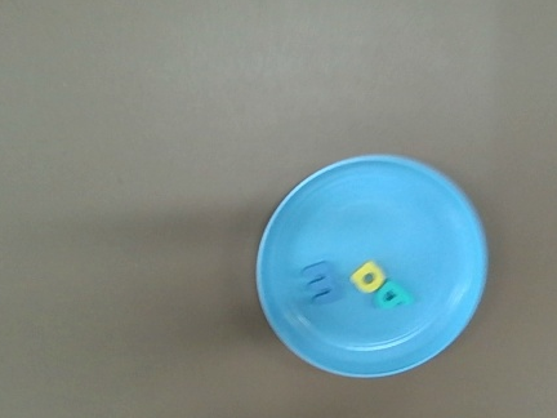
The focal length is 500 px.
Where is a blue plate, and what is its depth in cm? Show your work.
Location: (374, 249)
Edges: (257, 266), (485, 266)
Apparent size = 485 − 257 = 228 px
Real size ≈ 19.8 cm
Distance = focal length × real size / apparent size = 500 × 19.8 / 228 = 43.4 cm
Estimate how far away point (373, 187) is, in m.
0.43
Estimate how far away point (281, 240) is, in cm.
42.4
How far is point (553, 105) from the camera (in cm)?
43.2
